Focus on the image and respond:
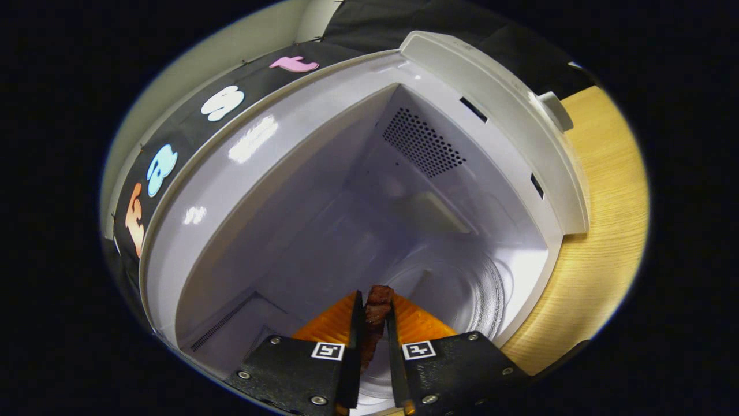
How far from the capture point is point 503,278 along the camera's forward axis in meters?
0.116

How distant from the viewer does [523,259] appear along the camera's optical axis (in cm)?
10.8

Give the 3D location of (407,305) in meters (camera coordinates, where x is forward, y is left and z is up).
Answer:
(0.105, -0.024, -0.069)

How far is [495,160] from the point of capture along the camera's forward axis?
0.086m

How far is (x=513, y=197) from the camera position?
0.094 m

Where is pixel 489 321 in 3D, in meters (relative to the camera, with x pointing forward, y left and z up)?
(0.096, -0.093, -0.097)

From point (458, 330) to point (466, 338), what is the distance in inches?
3.20

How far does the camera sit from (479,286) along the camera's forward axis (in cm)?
13.3

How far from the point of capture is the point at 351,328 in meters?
0.078

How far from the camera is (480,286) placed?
0.437 ft

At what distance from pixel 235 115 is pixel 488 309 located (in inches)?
30.24

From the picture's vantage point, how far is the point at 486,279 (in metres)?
0.132

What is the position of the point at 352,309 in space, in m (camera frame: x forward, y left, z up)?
(0.099, 0.011, -0.068)

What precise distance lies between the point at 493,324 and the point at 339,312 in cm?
11.7

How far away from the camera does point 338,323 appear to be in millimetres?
83
